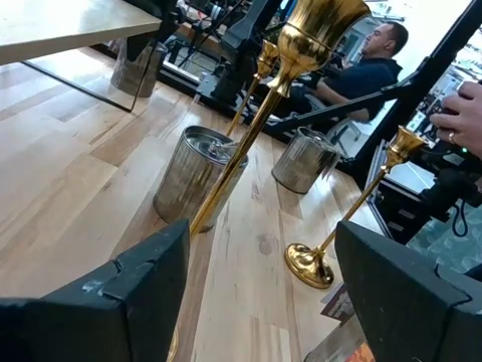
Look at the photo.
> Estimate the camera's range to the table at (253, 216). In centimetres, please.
44.5 cm
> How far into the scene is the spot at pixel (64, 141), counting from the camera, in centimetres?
38.2 cm
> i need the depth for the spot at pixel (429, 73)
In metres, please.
0.682 m
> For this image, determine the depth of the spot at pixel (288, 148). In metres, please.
0.584 m
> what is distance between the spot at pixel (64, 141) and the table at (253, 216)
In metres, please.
0.254 m
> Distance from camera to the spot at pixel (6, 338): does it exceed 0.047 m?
no
